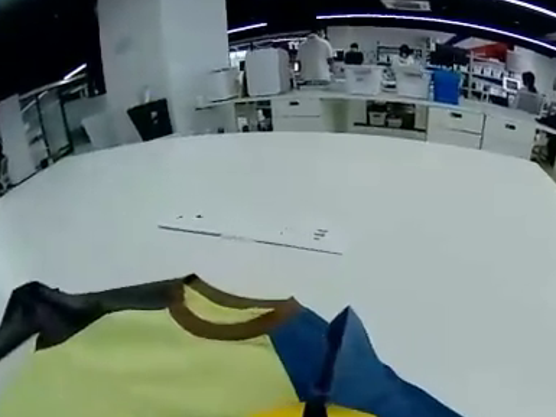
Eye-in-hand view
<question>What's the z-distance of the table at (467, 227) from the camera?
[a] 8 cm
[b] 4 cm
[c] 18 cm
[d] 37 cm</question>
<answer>d</answer>
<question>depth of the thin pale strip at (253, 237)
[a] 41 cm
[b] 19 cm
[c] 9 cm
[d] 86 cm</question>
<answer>a</answer>
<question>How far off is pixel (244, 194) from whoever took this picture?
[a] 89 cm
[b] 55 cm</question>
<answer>b</answer>
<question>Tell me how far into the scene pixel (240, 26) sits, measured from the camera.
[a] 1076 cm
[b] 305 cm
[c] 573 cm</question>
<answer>c</answer>
